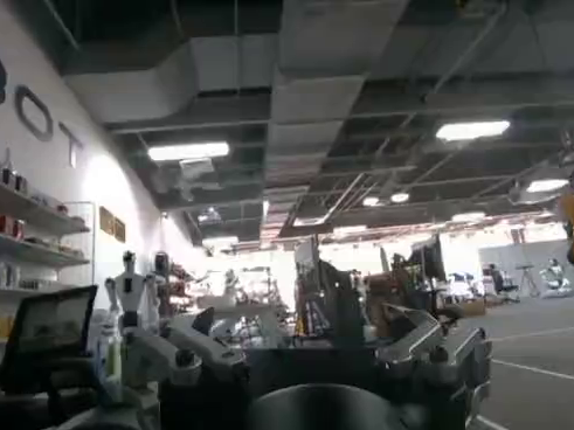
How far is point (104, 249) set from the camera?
0.588 m

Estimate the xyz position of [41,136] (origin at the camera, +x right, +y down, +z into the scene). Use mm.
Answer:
(-280, -90, 437)

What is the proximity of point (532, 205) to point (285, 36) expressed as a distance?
773 millimetres

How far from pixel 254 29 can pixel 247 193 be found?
498mm

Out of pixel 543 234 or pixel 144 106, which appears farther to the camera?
pixel 543 234

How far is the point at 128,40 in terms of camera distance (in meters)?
0.505

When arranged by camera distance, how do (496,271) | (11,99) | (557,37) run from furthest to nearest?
(496,271), (557,37), (11,99)

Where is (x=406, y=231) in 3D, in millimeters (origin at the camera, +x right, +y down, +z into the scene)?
(278, 40, 908)

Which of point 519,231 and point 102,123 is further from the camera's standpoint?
point 519,231

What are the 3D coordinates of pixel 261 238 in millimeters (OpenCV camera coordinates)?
(-61, 57, 919)

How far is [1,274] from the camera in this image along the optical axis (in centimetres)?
30.9

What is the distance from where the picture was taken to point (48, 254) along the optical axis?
0.373 metres

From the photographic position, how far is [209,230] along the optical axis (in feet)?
3.067

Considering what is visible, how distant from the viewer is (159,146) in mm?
744

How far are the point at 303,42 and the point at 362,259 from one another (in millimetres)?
585

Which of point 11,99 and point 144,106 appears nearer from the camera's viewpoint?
point 11,99

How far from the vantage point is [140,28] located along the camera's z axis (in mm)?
508

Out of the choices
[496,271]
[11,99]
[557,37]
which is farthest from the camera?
[496,271]

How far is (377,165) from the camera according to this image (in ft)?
2.944

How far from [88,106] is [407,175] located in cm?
68.3

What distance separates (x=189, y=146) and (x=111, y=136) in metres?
0.137

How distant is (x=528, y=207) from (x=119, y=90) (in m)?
0.889

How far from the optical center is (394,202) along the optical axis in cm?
92.2
